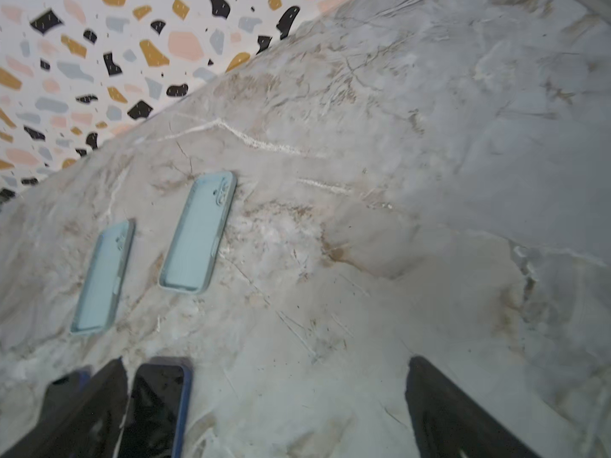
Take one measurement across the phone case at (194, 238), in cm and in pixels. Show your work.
Actual span ≈ 15.1 cm
Opposite edges: (180, 292), (213, 173)
Span in pixels = sqrt((213 - 180)^2 + (292 - 173)^2) = 123 px
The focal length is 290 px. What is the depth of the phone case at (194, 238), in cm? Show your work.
Depth = focal length * actual span / span in pixels = 290 * 15.1 / 123 = 35.6 cm
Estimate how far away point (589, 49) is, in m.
0.242
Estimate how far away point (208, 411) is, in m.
0.255
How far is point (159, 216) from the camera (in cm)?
41.4
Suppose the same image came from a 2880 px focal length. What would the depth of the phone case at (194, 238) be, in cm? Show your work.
Depth = focal length * actual span / span in pixels = 2880 * 15.1 / 123 = 353.6 cm
